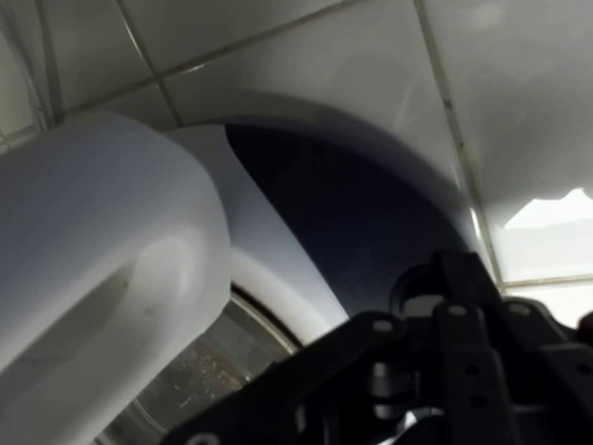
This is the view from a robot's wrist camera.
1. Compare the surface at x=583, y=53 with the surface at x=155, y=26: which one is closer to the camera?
Pretty sure it's the surface at x=583, y=53.
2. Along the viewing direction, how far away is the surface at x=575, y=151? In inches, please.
Looks like 6.2 in.
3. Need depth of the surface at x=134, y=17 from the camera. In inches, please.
I'd say 8.4 in.
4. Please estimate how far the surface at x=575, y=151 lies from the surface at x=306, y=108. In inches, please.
I get 3.7 in.
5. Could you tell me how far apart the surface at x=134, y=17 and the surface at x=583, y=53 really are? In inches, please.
About 6.4 in apart.
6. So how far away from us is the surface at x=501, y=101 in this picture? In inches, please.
6.4 in or so.
